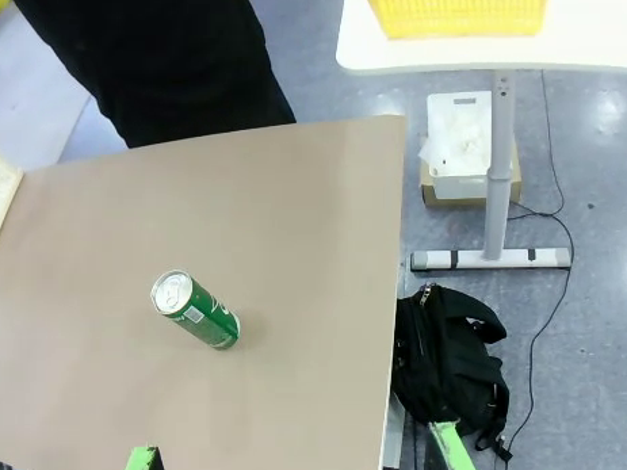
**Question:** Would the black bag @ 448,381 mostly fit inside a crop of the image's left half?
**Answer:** No.

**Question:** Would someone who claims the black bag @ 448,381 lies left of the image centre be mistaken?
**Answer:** Yes.

